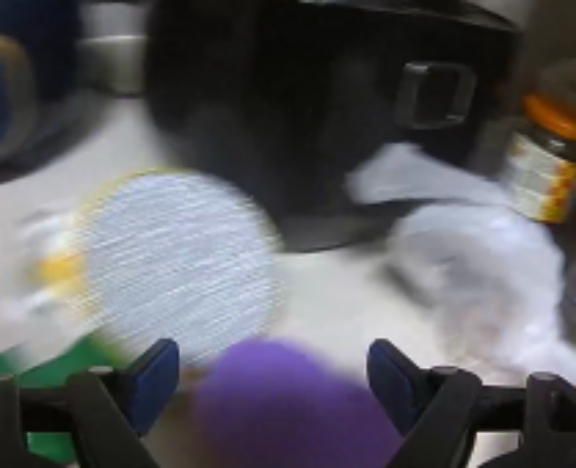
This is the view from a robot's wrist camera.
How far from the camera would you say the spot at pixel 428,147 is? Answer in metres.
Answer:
That's 0.265 meters.
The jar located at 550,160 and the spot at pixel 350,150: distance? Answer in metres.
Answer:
Straight line: 0.165 meters.
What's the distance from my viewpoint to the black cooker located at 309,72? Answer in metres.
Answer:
0.226 meters.
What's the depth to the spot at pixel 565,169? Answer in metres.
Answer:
0.292 meters or so.
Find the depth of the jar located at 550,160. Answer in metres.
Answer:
0.295 meters, roughly.
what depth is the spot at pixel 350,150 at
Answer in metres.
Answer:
Roughly 0.252 meters from the viewpoint.
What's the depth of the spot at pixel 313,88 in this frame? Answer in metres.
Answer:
0.231 meters from the camera.
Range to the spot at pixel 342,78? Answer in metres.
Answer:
It's roughly 0.226 meters from the lens.
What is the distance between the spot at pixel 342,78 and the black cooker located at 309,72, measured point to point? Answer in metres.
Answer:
roughly 0.017 meters
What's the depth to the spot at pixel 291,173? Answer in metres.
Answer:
Maybe 0.262 meters.
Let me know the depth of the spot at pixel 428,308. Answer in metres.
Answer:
About 0.281 meters.
